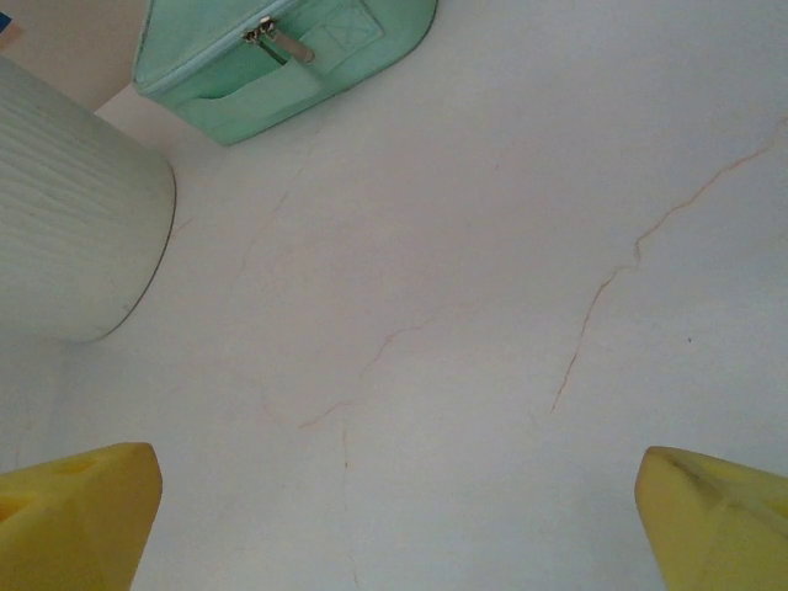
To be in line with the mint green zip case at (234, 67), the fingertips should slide 11.9 centimeters left.
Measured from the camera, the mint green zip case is 34.9 centimeters away.
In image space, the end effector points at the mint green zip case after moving up.
